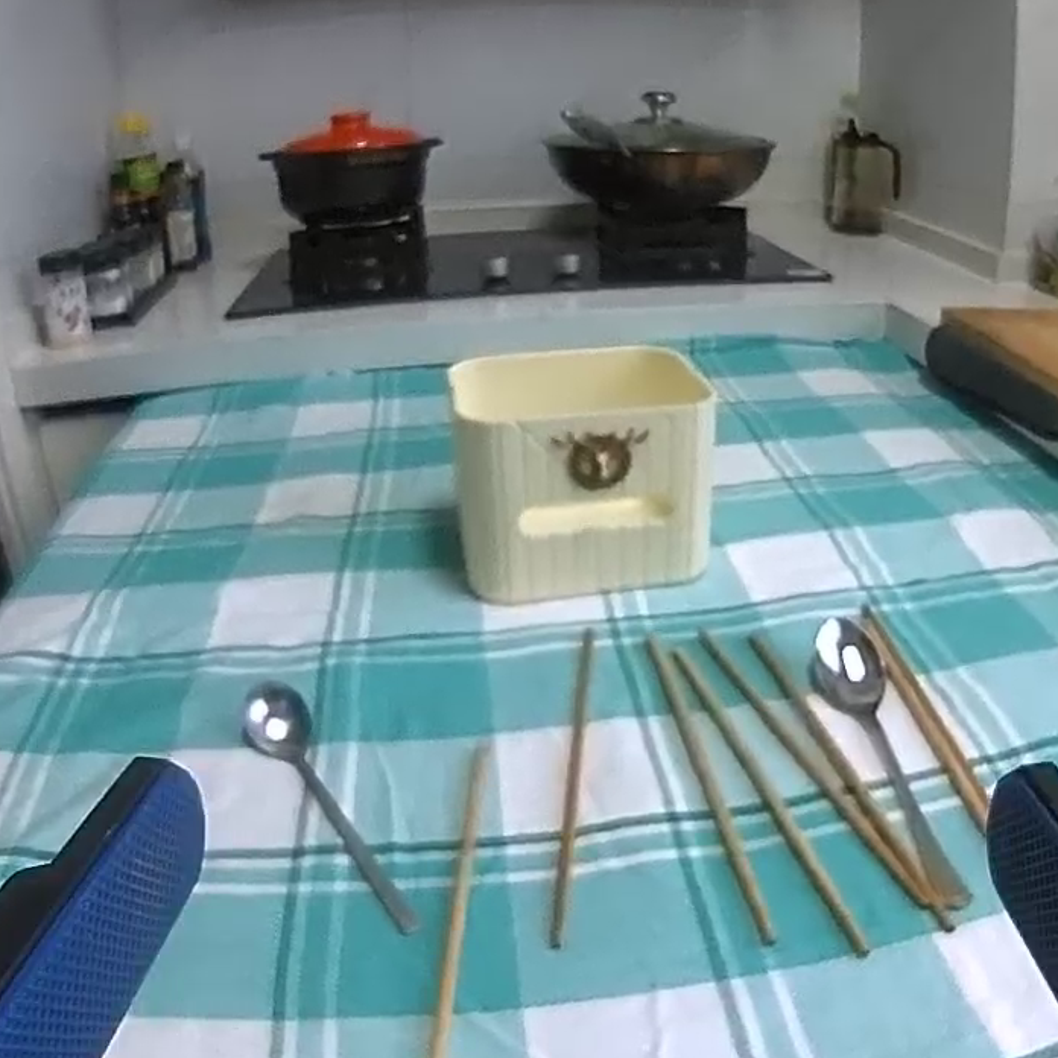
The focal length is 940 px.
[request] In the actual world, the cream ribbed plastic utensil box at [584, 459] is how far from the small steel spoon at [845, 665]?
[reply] 189mm
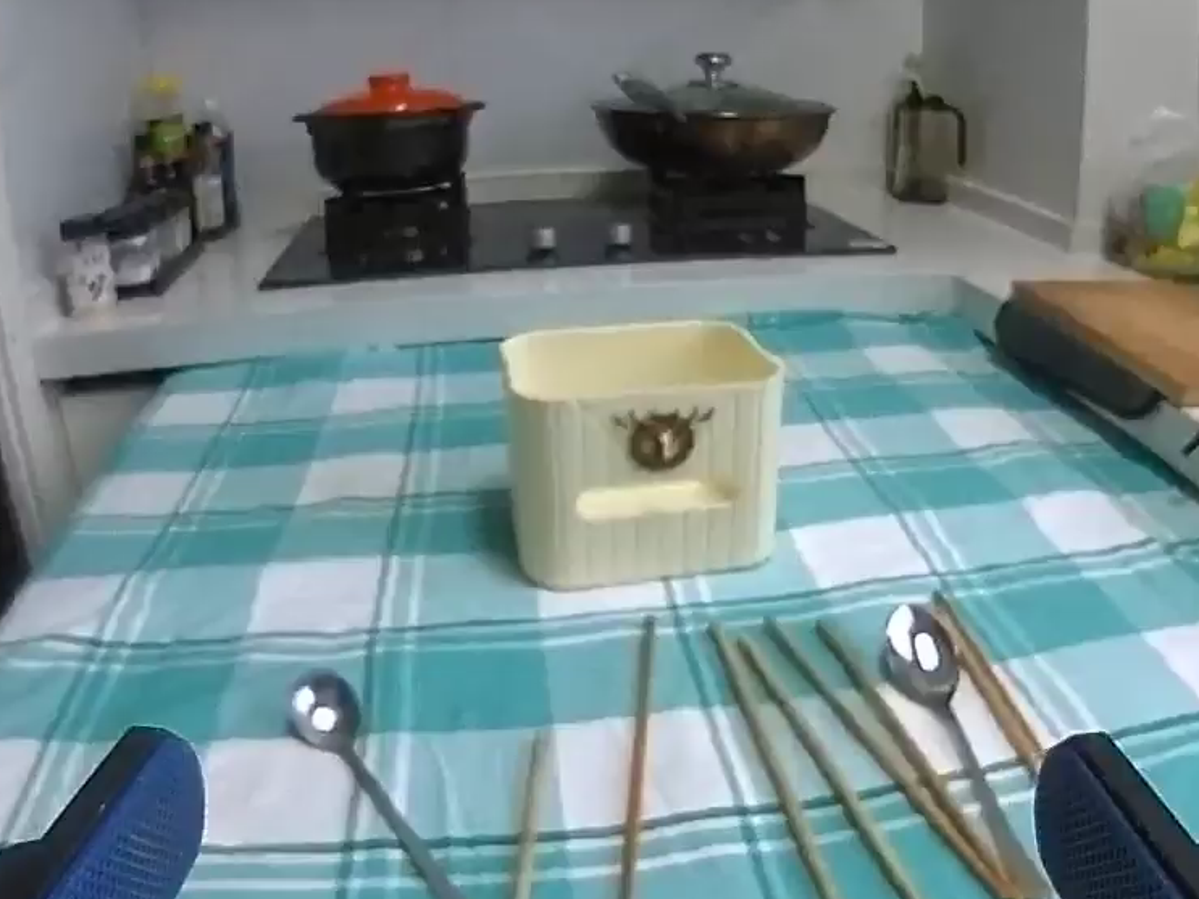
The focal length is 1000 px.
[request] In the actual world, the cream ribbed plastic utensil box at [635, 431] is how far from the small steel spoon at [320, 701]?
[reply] 223mm
